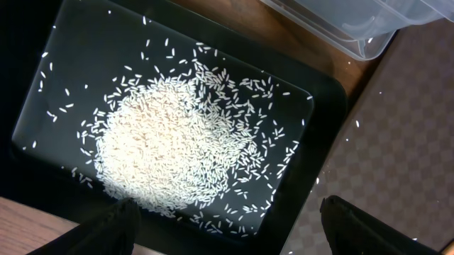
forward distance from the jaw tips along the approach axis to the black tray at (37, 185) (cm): 8.6
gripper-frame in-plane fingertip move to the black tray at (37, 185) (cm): 16.8 left / 6.1 down
